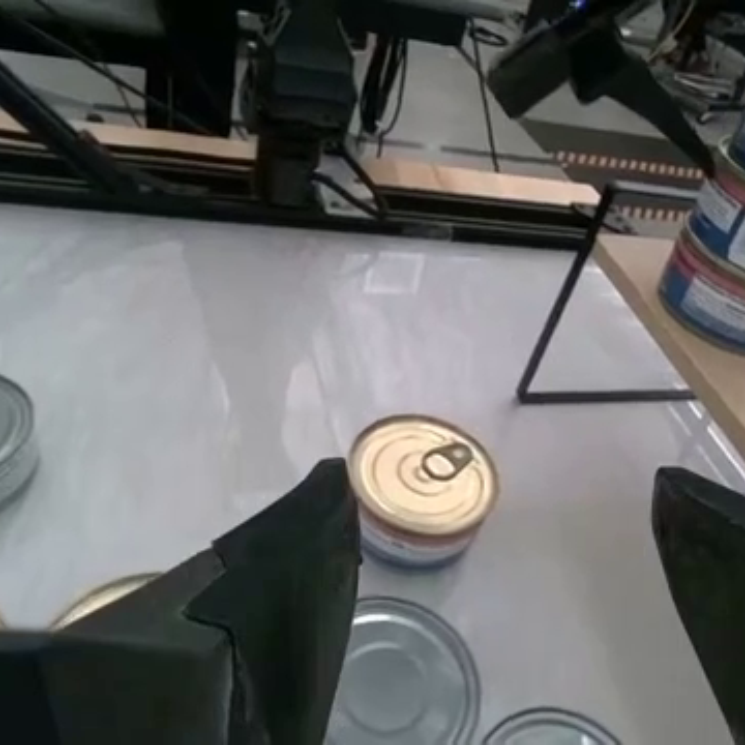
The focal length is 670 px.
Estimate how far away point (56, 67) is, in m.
0.77
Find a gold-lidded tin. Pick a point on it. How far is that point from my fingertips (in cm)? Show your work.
Where the fingertips would meet: at (519, 487), depth: about 10.9 cm
Gold-lidded tin: at (421, 487), depth: about 37.2 cm
Forward = object depth - fingertip depth = 37.2 - 10.9 = 26.3 cm
Right of the fingertips: about -2.9 cm
Down from the fingertips: about 4.5 cm
Total distance = sqrt(forward^2 + right^2 + down^2) = sqrt(26.3^2 + (-2.9)^2 + 4.5^2) = 26.8 cm
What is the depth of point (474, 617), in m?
0.37
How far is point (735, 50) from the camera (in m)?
4.99
